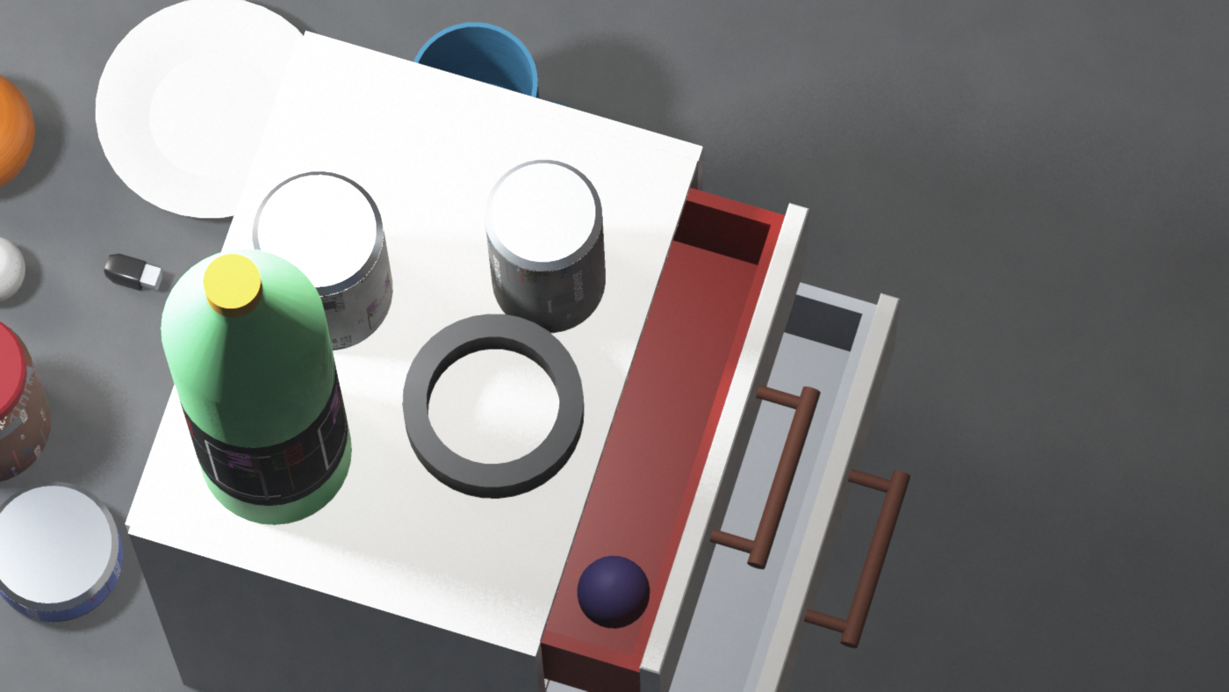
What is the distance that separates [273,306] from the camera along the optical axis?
113.87 inches

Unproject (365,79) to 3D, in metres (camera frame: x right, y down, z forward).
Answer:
(-0.146, -0.156, 3.227)

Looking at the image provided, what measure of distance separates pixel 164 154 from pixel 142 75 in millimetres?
55

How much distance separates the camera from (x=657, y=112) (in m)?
3.595

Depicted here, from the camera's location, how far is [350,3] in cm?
362.1

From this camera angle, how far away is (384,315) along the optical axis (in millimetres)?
3174

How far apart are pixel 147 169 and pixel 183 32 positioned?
9.7 centimetres

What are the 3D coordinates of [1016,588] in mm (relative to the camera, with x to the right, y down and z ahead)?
(256, 154, 3494)

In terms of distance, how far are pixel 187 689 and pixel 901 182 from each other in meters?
0.568

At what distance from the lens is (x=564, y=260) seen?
3.064 meters

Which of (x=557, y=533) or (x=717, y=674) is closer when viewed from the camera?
(x=557, y=533)

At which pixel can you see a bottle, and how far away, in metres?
(258, 385), 2.915 metres

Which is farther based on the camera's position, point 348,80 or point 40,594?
point 40,594

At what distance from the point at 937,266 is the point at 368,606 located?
0.588m

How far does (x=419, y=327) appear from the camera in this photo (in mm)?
3180

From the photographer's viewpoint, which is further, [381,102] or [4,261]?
[4,261]

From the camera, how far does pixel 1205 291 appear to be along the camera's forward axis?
11.654ft

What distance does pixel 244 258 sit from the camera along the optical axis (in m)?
2.866
